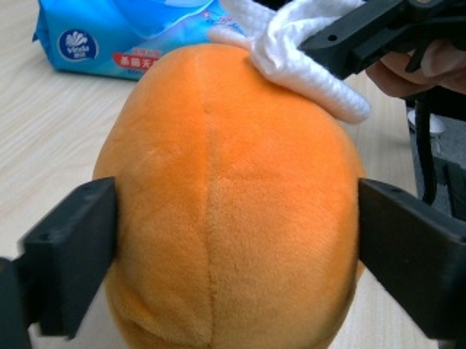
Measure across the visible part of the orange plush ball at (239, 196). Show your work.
Physical size ≈ 6.4 cm
Edges: (118, 196), (356, 196)
Size in the image = 356 − 118 = 238 px
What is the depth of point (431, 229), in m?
0.065
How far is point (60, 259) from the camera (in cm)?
6.1
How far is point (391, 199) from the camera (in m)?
0.077
